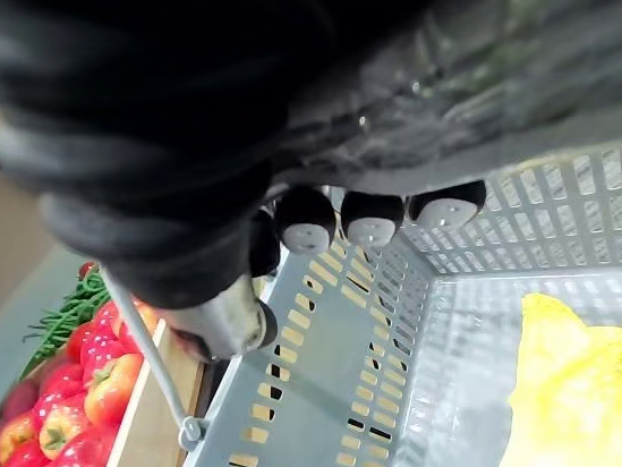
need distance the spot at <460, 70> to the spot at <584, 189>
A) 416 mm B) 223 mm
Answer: B) 223 mm
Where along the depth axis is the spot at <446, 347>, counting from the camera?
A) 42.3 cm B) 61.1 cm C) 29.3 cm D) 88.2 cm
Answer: C) 29.3 cm
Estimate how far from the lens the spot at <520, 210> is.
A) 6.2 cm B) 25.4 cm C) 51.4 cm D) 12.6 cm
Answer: B) 25.4 cm
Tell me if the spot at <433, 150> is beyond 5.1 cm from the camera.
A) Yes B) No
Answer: A) Yes
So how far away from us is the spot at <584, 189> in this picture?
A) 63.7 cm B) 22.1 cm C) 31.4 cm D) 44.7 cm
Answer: B) 22.1 cm
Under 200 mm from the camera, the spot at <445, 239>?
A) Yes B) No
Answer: B) No
